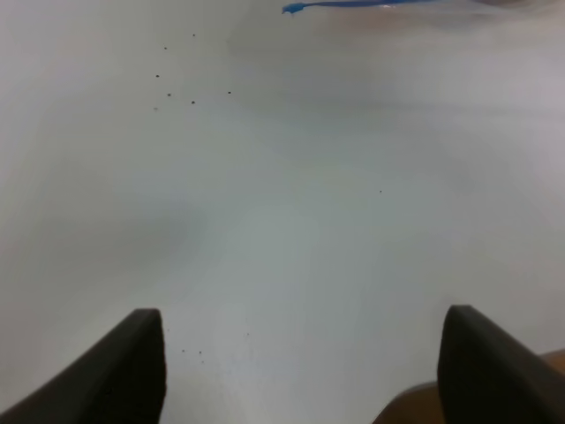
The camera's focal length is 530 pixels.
<question>What's the distance to pixel (542, 376) from the camera position? Answer in a sentence.</question>
<answer>Pixel (542, 376) sits 9.1 centimeters from the camera.</answer>
<question>Pixel (233, 42) — depth? Answer in a sentence.</question>
<answer>The camera is separated from pixel (233, 42) by 49.9 centimeters.</answer>
<question>Roughly how far is pixel (153, 218) from pixel (262, 226) in the actual scene? Tell me briefly.</question>
<answer>Straight-line distance, pixel (153, 218) to pixel (262, 226): 8.0 centimeters.</answer>
